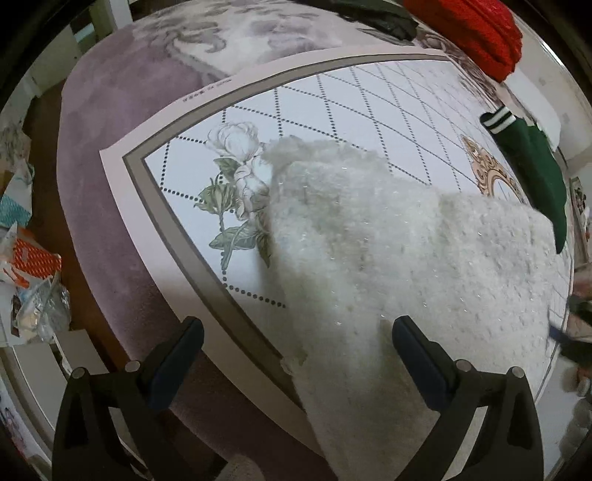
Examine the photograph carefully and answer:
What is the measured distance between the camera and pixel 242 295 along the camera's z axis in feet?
0.551

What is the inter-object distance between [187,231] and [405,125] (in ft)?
0.919

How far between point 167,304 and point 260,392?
10.0 centimetres

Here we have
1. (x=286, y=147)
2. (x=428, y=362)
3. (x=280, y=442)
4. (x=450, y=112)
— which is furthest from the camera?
(x=450, y=112)

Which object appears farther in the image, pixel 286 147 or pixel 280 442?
pixel 286 147

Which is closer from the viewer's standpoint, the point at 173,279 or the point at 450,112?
the point at 173,279

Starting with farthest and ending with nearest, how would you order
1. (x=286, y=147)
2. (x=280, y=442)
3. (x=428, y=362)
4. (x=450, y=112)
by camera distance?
1. (x=450, y=112)
2. (x=286, y=147)
3. (x=280, y=442)
4. (x=428, y=362)

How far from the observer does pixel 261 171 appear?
19.1 cm

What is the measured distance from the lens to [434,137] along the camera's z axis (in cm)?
25.0

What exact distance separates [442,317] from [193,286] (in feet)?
0.694

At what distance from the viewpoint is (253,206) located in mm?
183

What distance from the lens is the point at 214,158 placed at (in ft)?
0.613

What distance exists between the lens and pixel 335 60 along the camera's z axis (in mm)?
254

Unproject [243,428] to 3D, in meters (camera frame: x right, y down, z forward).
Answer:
(-0.044, 0.146, 0.143)

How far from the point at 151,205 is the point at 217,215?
2.50 inches

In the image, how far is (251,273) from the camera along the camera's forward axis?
17.3 cm

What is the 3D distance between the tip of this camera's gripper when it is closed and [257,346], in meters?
0.058

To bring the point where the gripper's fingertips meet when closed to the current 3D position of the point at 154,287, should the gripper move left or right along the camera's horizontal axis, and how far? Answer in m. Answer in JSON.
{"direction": "left", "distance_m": 0.112}

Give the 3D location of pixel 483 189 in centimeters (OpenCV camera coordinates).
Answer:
(28.1, -9.1, 25.3)

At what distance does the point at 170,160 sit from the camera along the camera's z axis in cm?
18.0

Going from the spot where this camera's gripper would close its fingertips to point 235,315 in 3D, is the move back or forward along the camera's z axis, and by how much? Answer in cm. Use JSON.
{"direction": "forward", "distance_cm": 3.3}

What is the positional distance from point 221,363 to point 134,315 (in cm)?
8.2

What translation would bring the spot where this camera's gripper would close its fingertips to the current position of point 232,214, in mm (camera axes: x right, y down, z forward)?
(-51, -63, 48)

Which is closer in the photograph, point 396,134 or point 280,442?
point 280,442

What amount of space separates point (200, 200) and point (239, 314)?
97 millimetres

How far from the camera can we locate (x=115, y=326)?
142mm

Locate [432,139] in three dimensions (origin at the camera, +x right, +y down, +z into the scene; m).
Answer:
(0.186, -0.151, 0.248)
